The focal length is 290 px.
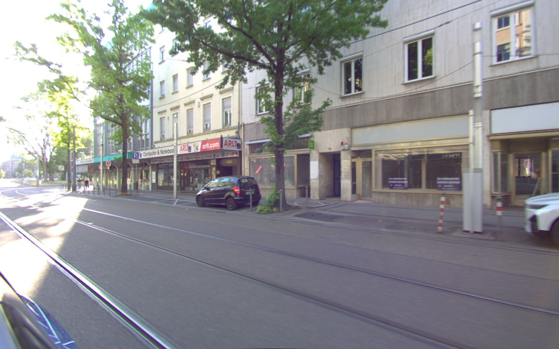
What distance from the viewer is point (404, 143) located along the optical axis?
1320 centimetres

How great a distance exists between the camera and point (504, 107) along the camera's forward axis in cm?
1078

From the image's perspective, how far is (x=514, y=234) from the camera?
7529 mm

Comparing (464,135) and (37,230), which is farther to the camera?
(464,135)

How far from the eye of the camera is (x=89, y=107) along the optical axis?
22732mm

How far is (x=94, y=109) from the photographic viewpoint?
23453mm

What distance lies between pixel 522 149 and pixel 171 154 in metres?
22.1

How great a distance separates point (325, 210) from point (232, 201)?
4.38m

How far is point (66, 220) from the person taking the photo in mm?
10928

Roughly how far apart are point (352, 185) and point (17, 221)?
47.4 ft

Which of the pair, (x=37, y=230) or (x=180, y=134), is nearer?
(x=37, y=230)

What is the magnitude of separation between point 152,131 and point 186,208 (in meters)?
17.5

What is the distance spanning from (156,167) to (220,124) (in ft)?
35.8

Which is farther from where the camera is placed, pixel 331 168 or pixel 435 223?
pixel 331 168

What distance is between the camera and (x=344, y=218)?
1090cm

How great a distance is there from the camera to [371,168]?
55.6ft

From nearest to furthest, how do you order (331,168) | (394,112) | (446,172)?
1. (394,112)
2. (331,168)
3. (446,172)

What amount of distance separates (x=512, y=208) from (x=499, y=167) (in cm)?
210

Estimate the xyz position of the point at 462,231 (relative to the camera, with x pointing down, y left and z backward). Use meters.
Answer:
(1.58, -5.21, -8.07)

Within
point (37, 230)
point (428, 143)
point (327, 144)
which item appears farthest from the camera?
point (327, 144)

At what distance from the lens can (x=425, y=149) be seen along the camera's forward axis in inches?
499

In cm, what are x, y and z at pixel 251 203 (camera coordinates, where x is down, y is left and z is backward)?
(141, 114, -1407)

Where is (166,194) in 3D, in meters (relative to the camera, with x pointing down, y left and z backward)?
(1.93, 10.15, -27.00)
